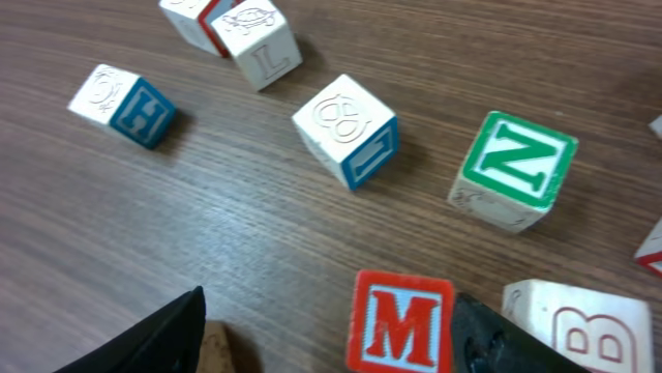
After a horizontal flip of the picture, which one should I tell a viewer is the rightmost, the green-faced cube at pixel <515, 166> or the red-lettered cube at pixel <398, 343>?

The red-lettered cube

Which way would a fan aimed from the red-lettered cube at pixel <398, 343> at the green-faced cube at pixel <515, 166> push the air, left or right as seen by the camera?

Right

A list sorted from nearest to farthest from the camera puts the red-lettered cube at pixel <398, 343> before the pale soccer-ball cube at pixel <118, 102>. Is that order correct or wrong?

Correct

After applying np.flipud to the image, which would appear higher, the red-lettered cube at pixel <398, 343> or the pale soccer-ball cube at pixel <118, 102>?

The red-lettered cube

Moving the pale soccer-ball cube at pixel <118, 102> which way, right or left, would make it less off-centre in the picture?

Right

